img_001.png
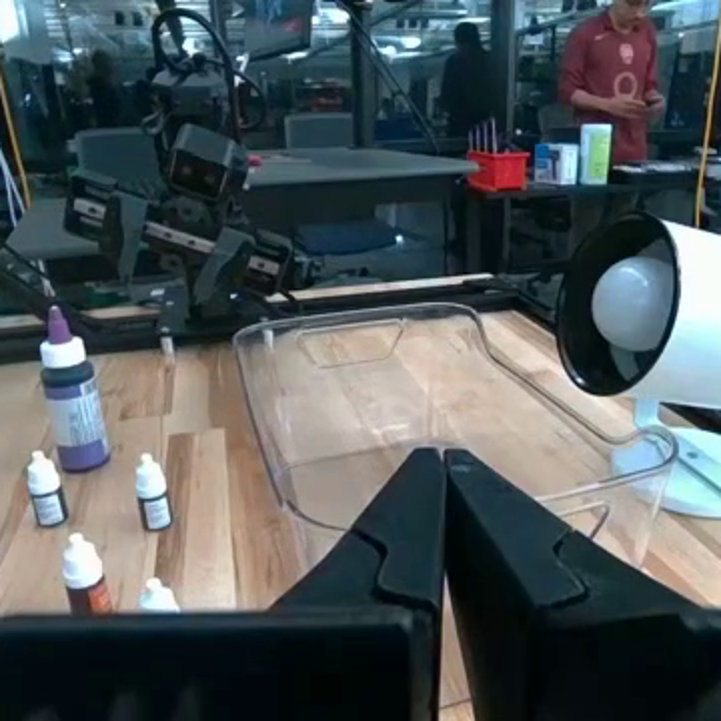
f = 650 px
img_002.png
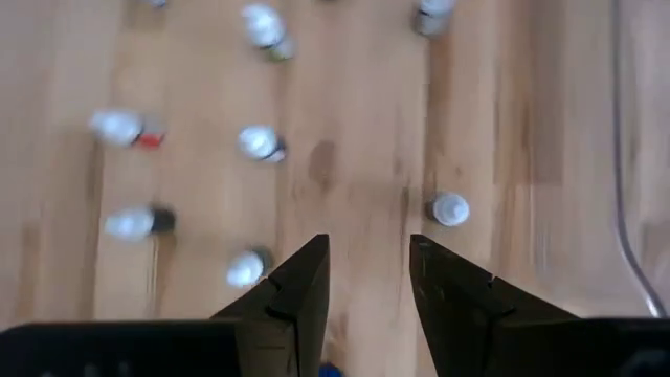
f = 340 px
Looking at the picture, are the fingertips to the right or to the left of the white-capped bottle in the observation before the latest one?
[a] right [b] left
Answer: a
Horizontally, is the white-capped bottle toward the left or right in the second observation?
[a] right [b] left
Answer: a
